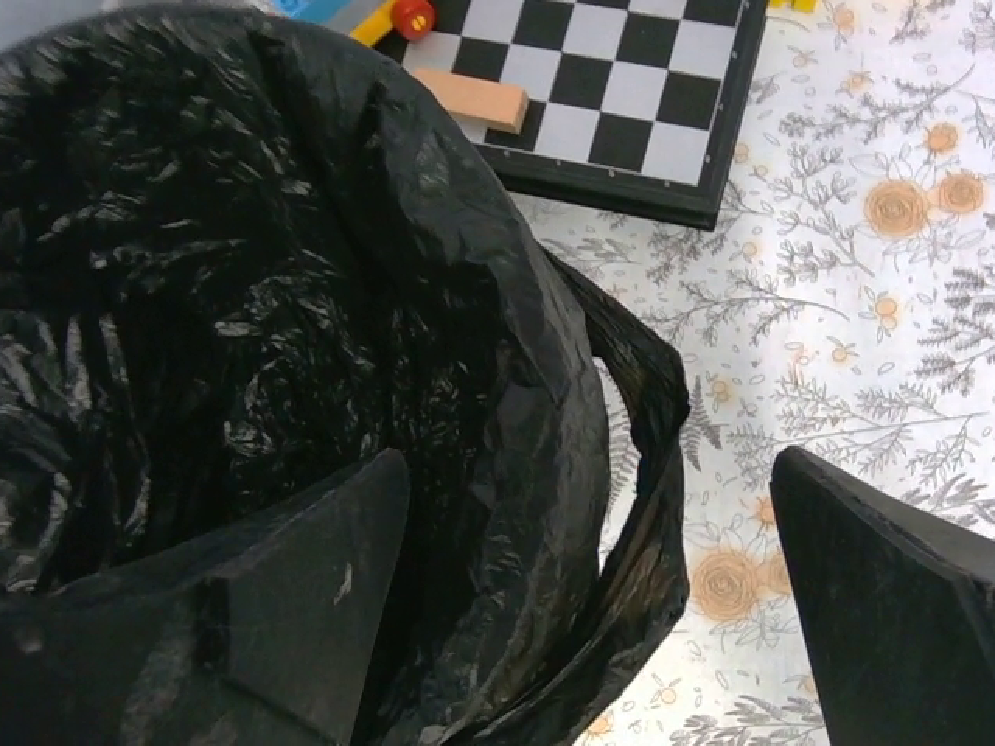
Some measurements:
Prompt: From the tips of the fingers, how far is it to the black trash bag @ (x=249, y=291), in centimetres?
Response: 22.1 cm

